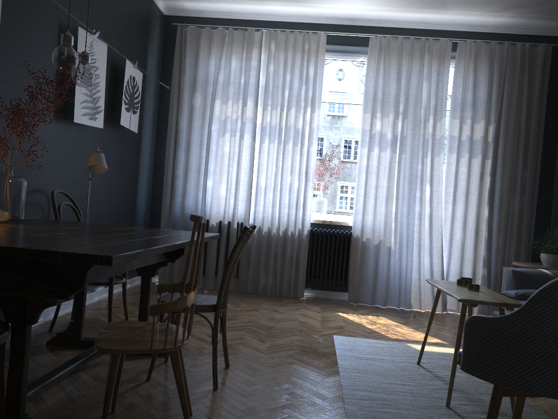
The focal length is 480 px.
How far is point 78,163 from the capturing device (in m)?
3.69

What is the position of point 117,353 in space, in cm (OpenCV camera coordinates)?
(-56, 47, 167)

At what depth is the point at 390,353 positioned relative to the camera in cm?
325

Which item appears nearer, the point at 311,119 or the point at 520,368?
the point at 520,368

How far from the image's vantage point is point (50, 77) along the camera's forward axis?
3.23 metres

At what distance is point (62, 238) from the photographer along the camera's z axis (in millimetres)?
1837

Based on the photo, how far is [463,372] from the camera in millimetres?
2944

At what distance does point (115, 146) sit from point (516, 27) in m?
4.22

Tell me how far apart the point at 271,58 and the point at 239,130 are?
32.1 inches

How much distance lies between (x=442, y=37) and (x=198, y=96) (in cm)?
266

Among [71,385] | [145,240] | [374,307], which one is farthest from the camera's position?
[374,307]

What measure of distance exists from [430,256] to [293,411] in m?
3.13

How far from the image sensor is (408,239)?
4922mm

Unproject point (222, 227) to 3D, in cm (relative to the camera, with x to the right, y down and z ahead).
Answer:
(-61, 11, 516)

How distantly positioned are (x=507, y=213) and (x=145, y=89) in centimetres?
388

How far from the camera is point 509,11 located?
15.4 ft

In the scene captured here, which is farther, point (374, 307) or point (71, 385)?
point (374, 307)

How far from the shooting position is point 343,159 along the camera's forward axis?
541cm

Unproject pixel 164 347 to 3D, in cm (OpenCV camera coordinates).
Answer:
(-41, 46, 172)

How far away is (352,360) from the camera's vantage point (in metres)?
3.00

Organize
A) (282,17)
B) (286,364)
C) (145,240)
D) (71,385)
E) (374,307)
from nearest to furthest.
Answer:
(145,240) → (71,385) → (286,364) → (374,307) → (282,17)

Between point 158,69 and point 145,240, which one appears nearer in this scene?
point 145,240

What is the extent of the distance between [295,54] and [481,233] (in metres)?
2.65
